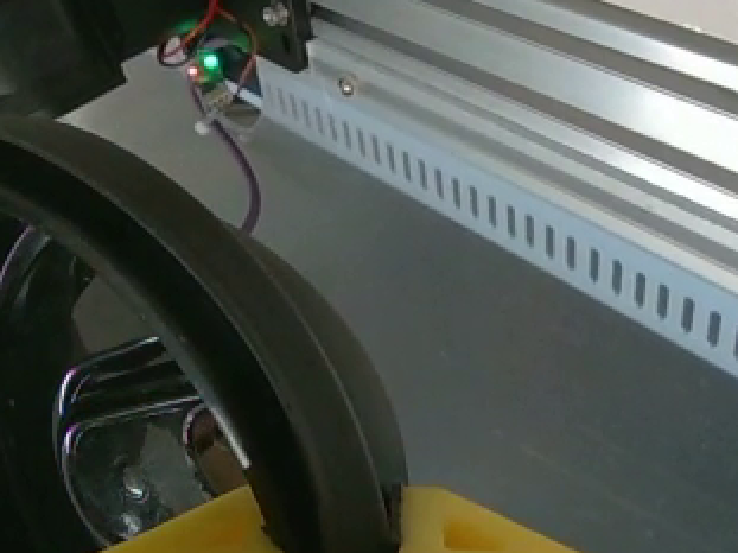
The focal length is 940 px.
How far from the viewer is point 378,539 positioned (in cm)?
8.0

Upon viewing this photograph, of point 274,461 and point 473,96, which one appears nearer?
point 274,461

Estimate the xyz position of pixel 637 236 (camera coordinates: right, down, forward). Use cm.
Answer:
(10.2, -1.6, 36.0)

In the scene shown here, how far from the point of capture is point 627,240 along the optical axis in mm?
364

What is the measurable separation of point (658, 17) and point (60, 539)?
9.29 inches

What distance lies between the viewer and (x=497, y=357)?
491mm

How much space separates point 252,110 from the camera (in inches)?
21.60

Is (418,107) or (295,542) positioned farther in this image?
(418,107)

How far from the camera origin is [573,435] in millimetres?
475

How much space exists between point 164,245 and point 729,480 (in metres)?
0.368

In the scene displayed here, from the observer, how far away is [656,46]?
303 millimetres

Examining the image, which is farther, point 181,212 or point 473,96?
point 473,96

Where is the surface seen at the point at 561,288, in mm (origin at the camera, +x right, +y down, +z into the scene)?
(84, 5, 414)

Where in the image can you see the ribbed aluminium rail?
[646,129]

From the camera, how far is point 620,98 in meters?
0.327

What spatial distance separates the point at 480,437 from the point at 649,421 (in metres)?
0.152

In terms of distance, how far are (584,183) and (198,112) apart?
0.324m

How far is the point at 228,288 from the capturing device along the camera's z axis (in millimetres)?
82
